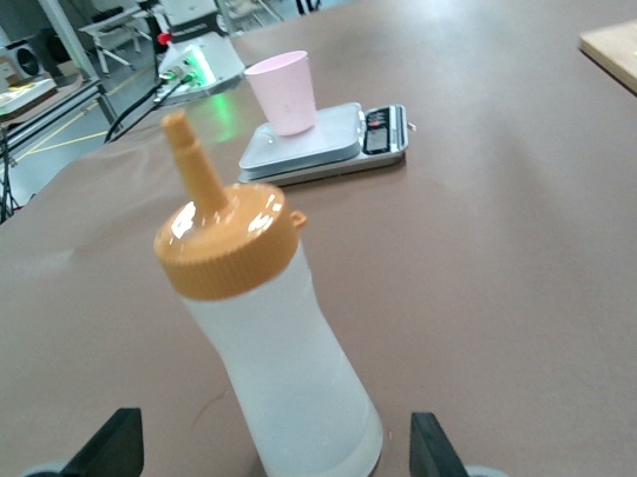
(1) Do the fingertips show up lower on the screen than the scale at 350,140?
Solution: yes
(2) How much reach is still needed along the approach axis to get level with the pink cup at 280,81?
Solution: 38.2 centimeters
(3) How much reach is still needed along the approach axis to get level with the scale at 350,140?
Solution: 36.4 centimeters
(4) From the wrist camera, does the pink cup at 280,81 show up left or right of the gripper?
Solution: left
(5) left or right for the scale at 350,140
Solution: right
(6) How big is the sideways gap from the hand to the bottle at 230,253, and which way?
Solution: 1.6 centimeters left
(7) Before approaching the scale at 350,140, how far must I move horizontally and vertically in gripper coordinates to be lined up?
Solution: 5.9 centimeters right; 14.6 centimeters up
